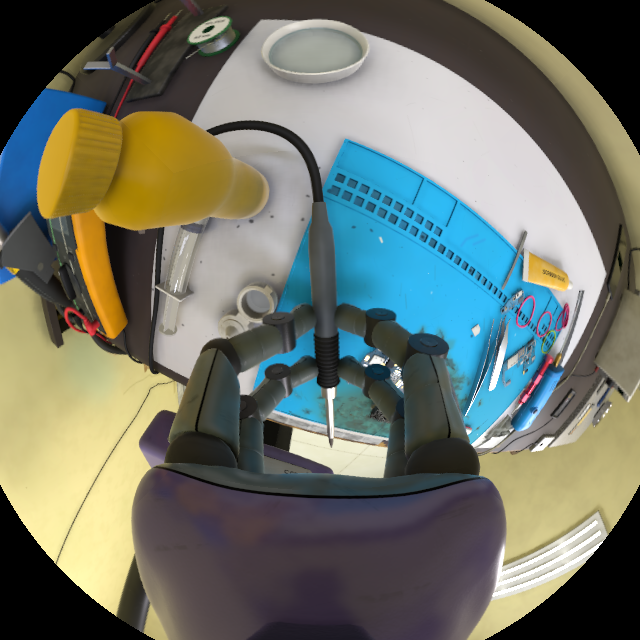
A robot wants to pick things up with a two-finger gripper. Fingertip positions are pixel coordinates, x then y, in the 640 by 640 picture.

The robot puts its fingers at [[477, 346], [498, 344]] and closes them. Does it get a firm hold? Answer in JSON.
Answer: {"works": false, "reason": "blocked"}

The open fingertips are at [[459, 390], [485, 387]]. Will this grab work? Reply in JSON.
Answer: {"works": true}

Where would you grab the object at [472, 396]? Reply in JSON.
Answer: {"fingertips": [[468, 375], [488, 371]]}

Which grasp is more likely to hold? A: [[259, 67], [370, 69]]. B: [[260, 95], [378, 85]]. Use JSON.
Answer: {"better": "A", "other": "slips"}

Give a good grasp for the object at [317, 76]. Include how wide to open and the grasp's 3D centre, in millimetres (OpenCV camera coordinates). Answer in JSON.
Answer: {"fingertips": [[261, 63], [370, 56]], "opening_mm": 90, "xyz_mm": [-4, -213, 78]}

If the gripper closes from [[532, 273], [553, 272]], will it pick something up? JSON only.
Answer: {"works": false, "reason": "too_narrow"}

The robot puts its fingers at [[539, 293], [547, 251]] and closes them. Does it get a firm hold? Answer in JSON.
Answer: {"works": true}

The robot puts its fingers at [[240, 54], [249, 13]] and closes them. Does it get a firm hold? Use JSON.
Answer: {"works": false, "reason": "slips"}

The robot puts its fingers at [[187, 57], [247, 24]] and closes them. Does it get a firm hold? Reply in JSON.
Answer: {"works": true}

